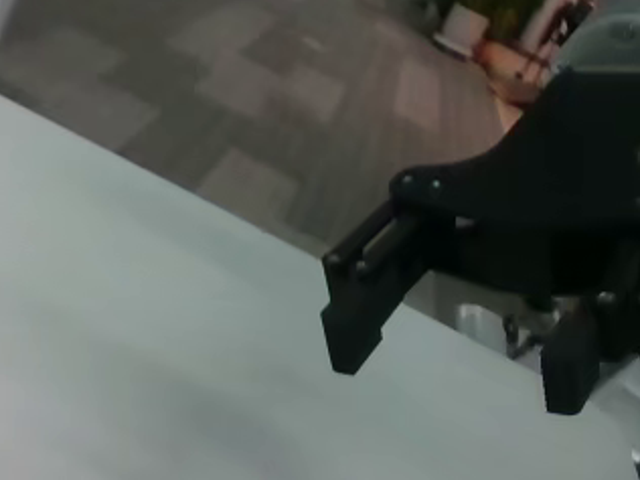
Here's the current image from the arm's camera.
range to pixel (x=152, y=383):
49.8 cm
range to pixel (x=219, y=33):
392.6 cm
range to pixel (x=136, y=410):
47.4 cm
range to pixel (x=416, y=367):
64.7 cm
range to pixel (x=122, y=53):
321.5 cm
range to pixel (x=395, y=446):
55.2 cm
